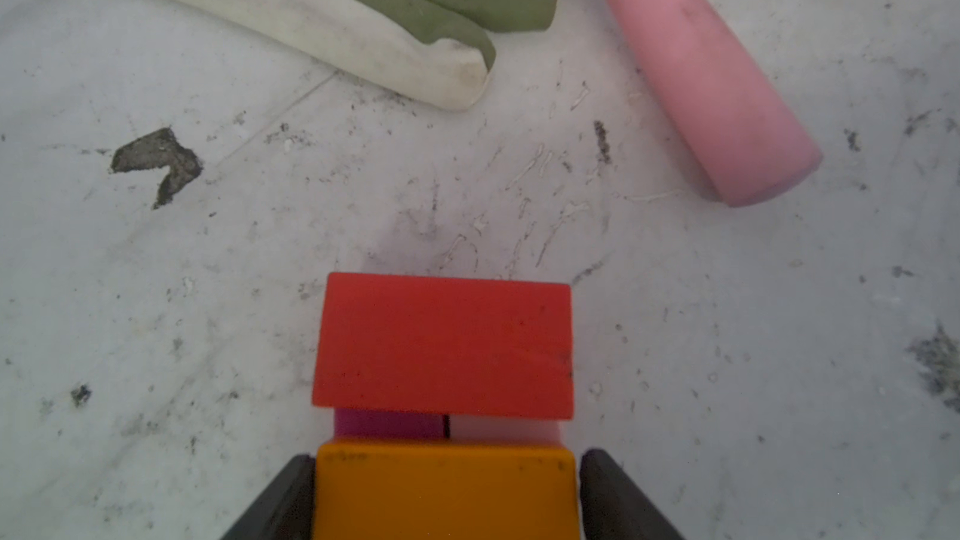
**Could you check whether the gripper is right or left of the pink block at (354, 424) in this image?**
right

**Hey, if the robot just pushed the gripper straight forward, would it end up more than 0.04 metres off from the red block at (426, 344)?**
no

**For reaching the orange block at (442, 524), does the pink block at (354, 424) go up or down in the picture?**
down

